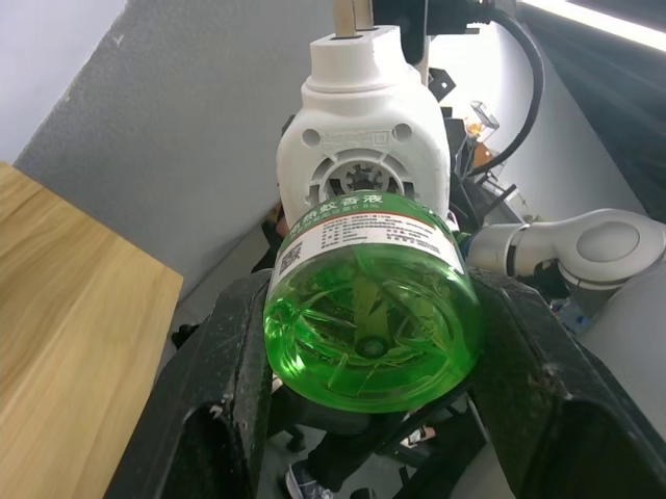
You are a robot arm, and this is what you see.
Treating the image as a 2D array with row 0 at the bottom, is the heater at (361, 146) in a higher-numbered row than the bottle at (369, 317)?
Yes

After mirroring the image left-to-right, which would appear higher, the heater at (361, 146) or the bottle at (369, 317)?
The heater

